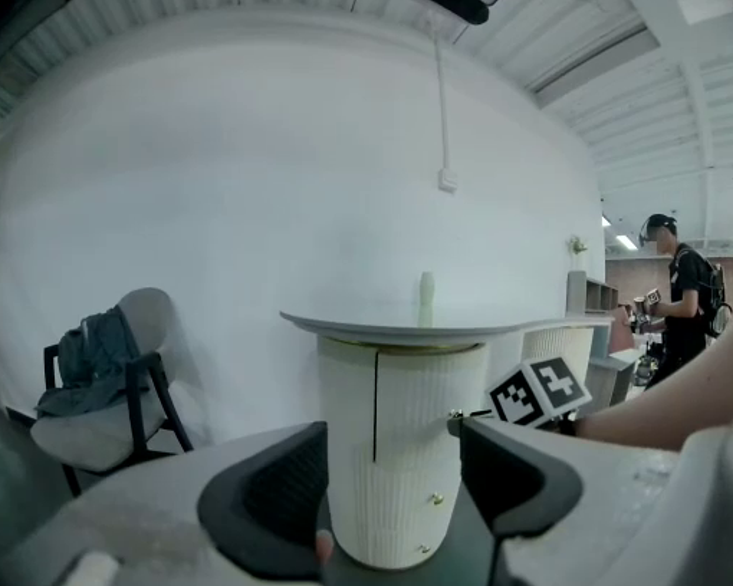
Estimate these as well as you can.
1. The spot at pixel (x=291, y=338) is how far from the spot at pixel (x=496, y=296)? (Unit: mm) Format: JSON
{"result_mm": 915}
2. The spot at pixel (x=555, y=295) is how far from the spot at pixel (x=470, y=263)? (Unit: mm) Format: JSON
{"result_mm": 740}
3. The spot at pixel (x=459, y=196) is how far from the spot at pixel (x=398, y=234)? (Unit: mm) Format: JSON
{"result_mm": 344}
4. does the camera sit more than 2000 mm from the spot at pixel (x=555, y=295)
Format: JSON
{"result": false}
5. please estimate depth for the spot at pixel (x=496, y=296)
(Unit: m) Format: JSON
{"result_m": 0.926}
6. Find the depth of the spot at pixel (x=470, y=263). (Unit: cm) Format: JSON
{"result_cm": 87.9}
